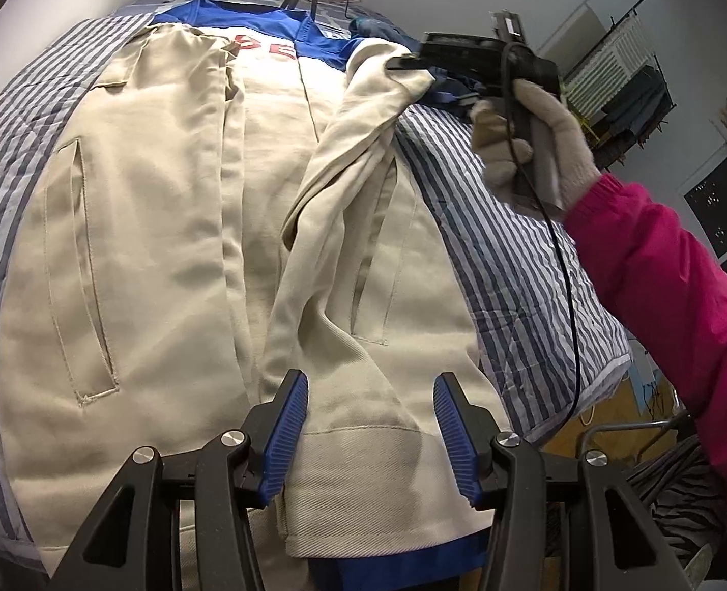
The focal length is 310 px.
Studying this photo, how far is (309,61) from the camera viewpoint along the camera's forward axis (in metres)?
0.33

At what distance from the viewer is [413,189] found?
0.25 meters

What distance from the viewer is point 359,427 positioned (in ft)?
0.38

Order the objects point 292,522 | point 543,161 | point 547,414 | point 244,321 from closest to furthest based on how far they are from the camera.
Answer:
point 292,522 < point 244,321 < point 543,161 < point 547,414

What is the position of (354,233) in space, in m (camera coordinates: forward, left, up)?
(0.205, 0.006, 0.041)

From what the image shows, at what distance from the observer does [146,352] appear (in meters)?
0.11

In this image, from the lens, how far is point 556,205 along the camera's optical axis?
18.2 cm

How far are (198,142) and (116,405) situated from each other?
0.17m

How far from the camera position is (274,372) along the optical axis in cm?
13.1

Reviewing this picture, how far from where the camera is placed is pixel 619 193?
16.4 cm

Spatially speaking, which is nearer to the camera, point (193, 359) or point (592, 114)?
point (193, 359)

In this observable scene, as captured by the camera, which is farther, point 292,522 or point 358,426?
point 358,426

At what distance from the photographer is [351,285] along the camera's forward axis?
0.613 ft

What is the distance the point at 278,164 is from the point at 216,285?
120 mm

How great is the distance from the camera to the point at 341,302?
0.582ft

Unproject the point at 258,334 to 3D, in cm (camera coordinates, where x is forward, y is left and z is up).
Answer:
(15.2, 5.3, -1.9)

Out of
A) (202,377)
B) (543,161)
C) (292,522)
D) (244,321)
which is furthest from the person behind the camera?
(543,161)

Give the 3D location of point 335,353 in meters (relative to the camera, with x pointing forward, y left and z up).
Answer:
(0.147, 0.013, -0.027)

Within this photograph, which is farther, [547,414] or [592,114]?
[592,114]

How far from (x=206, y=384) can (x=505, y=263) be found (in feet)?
0.91

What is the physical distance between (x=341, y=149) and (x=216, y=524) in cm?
21.9

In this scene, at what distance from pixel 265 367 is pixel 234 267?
0.180 feet

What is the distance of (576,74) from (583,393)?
2207 millimetres
